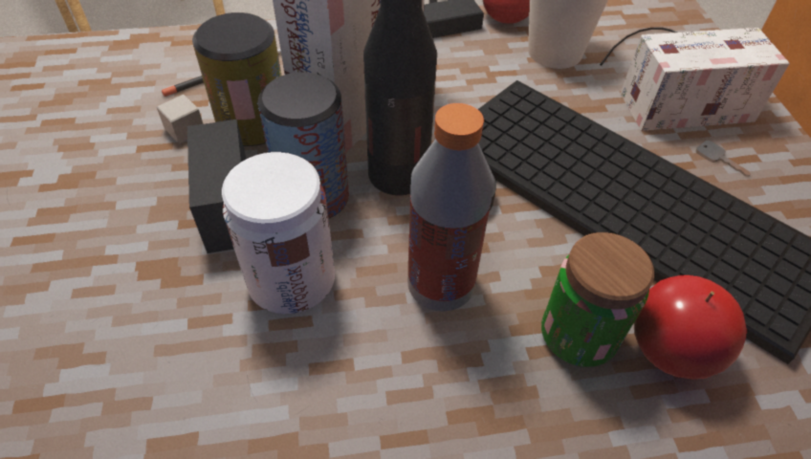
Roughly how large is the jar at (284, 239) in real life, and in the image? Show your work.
Actual size ≈ 12.9 cm
Endpoints: (258, 155), (307, 309)
Apparent size = √((307 - 258)² + (309 - 155)²) = 162 px
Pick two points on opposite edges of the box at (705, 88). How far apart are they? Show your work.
Actual size ≈ 9.5 cm
Endpoints: (702, 31), (708, 124)
Apparent size = √((708 - 702)² + (124 - 31)²) = 93 px
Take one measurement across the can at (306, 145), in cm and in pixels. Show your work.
Actual size ≈ 6.2 cm
Endpoints: (268, 149), (344, 142)
Apparent size = √((344 - 268)² + (149 - 142)²) = 76 px
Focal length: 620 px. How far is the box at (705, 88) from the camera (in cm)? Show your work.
Depth = focal length × actual size / apparent size = 620 × 9.5 / 93 = 63.3 cm
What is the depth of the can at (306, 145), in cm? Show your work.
Depth = focal length × actual size / apparent size = 620 × 6.2 / 76 = 50.6 cm
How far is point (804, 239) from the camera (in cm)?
53.9
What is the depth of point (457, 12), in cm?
74.4
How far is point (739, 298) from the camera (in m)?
0.50
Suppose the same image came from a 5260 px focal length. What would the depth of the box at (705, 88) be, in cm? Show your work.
Depth = focal length × actual size / apparent size = 5260 × 9.5 / 93 = 537.3 cm
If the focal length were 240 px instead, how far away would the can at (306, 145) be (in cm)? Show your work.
Depth = focal length × actual size / apparent size = 240 × 6.2 / 76 = 19.6 cm
